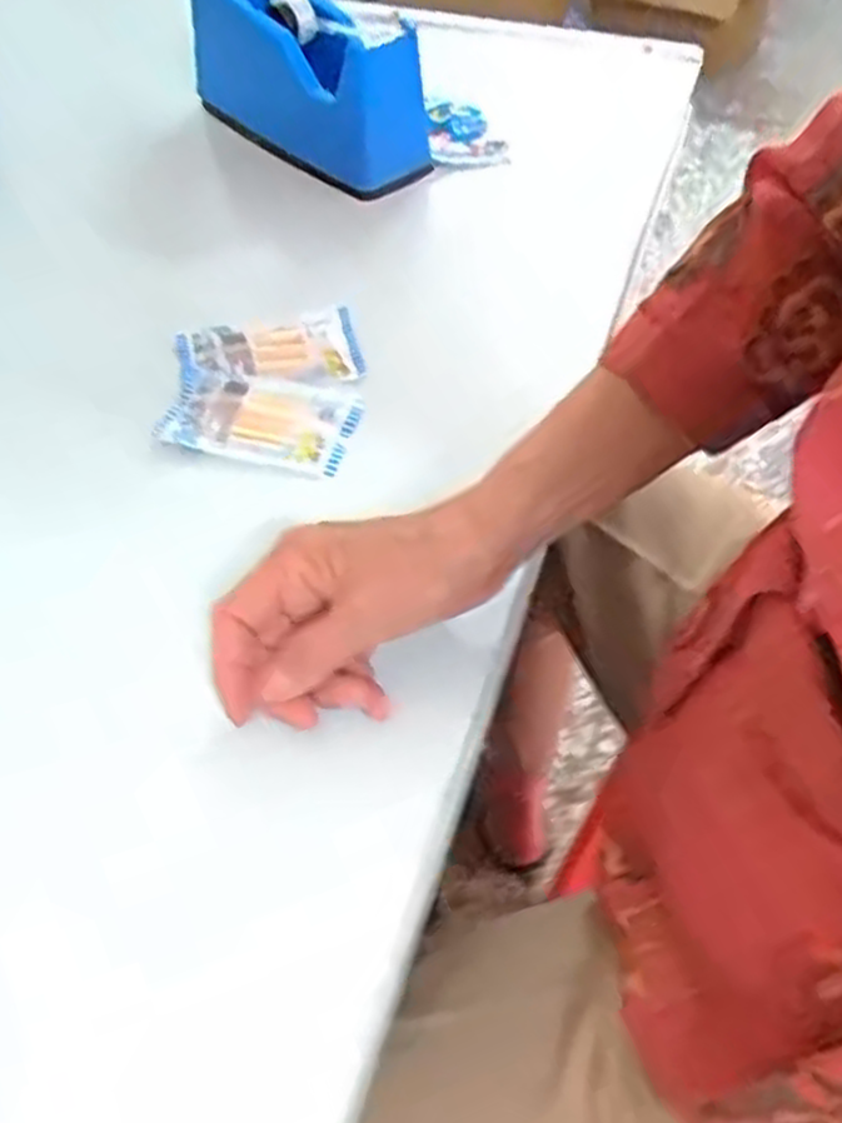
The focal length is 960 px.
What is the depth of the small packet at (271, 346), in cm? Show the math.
Edge pixels: (181, 373), (358, 344)
Actual span ≈ 10.8 cm
Apparent span = √((358 − 181)² + (373 − 344)²) = 179 px
Depth = focal length × actual span / apparent span = 960 × 10.8 / 179 = 57.9 cm
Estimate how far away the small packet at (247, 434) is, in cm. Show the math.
Edge pixels: (173, 403), (350, 440)
Actual span ≈ 10.2 cm
Apparent span = √((350 − 173)² + (440 − 403)²) = 181 px
Depth = focal length × actual span / apparent span = 960 × 10.2 / 181 = 54.1 cm
